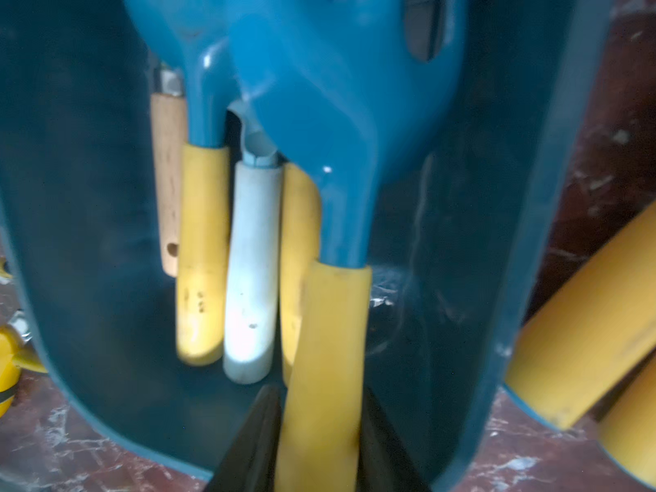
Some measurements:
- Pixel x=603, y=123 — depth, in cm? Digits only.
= 10.8
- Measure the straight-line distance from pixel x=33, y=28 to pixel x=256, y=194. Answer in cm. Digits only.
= 9.1
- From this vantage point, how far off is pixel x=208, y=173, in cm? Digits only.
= 10.7
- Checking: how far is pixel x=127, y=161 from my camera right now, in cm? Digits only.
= 12.7
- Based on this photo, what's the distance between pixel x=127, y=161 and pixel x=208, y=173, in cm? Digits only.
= 5.4
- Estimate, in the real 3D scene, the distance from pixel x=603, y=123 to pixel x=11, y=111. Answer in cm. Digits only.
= 20.9
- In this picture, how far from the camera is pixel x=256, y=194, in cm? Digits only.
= 10.6
